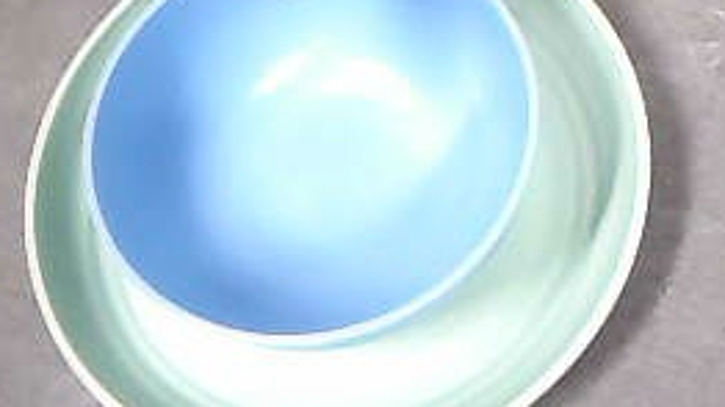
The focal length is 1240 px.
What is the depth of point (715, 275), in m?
0.38
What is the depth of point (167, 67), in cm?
40.0
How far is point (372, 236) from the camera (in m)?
0.40
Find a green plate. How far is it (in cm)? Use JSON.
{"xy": [391, 402], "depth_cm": 37.7}
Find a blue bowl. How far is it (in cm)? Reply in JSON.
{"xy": [311, 156], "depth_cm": 42.2}
